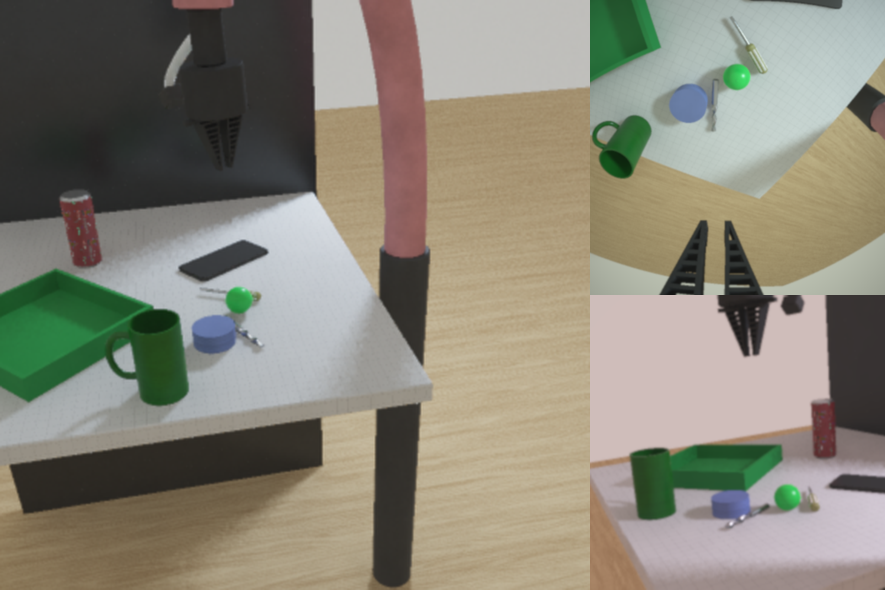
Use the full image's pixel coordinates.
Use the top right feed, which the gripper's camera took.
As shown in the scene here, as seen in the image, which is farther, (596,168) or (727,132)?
(596,168)

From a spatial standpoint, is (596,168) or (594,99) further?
(596,168)

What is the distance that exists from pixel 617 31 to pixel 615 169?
23.9 cm

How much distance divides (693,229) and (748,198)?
2.848 ft

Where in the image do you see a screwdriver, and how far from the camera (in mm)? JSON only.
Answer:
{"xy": [752, 51], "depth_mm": 269}

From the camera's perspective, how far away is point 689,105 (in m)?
0.303

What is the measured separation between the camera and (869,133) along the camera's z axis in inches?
54.96

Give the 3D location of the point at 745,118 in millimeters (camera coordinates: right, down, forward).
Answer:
(15, -54, 357)

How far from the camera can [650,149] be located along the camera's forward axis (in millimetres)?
383

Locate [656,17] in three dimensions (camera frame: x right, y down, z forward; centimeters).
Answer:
(-12.5, -20.5, 23.3)

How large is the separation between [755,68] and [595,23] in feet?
0.962

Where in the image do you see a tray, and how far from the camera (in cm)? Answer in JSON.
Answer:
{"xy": [594, 23], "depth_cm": 21.1}

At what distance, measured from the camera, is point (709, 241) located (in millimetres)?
2314

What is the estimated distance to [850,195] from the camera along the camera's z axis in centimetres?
193.0

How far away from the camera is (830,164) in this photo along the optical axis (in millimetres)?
1587

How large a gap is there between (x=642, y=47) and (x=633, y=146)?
16.4 centimetres

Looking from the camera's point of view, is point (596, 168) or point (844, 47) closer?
point (844, 47)

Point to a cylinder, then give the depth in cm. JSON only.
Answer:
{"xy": [689, 103], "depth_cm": 30.1}

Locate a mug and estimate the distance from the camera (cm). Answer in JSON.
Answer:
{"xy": [623, 143], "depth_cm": 26.5}

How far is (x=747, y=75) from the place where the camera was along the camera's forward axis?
0.893 ft

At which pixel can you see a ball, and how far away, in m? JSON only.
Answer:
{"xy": [736, 76], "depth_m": 0.266}

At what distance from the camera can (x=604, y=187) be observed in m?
1.587
